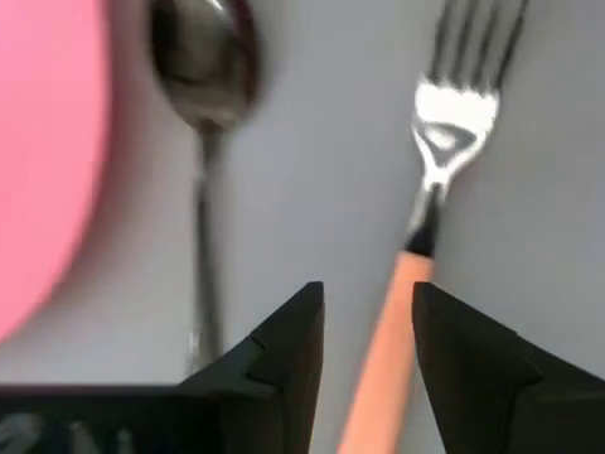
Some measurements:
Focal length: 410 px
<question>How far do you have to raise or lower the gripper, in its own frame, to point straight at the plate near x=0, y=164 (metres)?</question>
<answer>0.023m up</answer>
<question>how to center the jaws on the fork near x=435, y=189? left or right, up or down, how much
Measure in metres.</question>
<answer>0.021m right; 0.022m up</answer>
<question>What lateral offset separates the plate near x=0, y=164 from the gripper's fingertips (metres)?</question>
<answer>0.142m left</answer>
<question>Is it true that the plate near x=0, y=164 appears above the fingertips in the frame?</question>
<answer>yes</answer>
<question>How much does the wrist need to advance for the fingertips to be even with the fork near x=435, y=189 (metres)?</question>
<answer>approx. 0.028m</answer>
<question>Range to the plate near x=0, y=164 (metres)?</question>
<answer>approx. 0.160m</answer>
